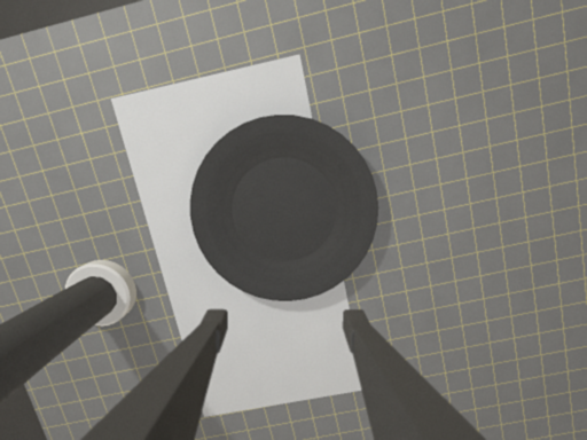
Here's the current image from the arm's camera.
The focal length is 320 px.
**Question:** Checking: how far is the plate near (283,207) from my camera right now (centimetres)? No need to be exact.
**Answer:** Close to 43 centimeters.

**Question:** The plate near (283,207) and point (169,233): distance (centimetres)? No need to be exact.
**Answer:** My estimate is 16 centimeters.

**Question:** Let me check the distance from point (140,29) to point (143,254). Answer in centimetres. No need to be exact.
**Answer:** Best guess: 29 centimeters.

